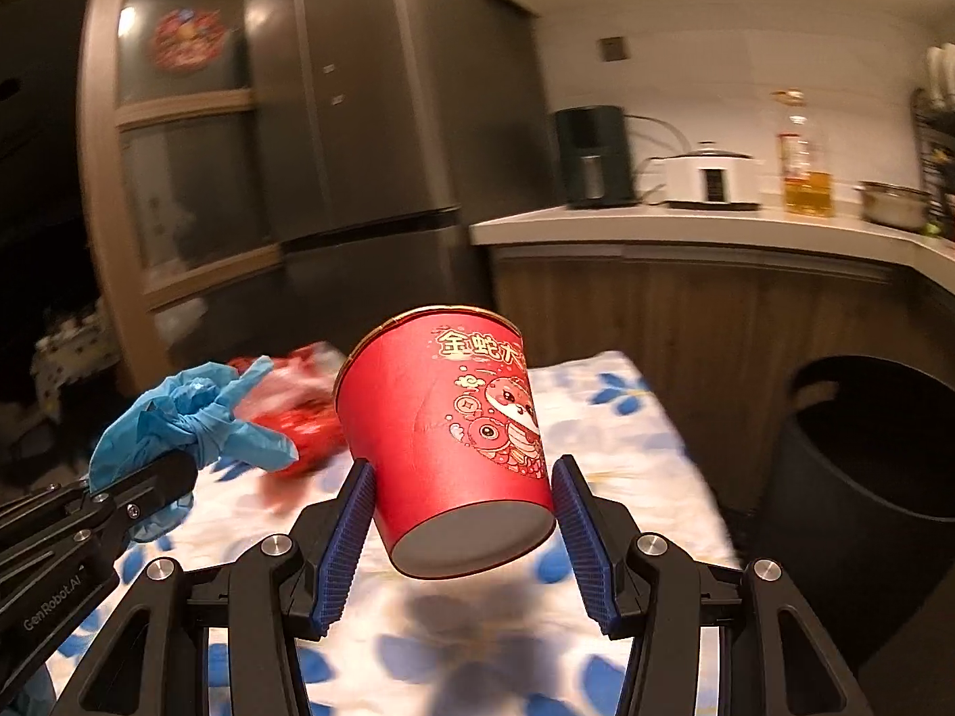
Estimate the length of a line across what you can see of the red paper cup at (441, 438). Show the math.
True size ≈ 9.9 cm
Endpoints: (414, 309), (470, 574)
Size in pixels = sqrt((470 - 414)^2 + (574 - 309)^2) = 271 px
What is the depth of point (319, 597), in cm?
6.6
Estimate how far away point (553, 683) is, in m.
0.159
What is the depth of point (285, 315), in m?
1.402
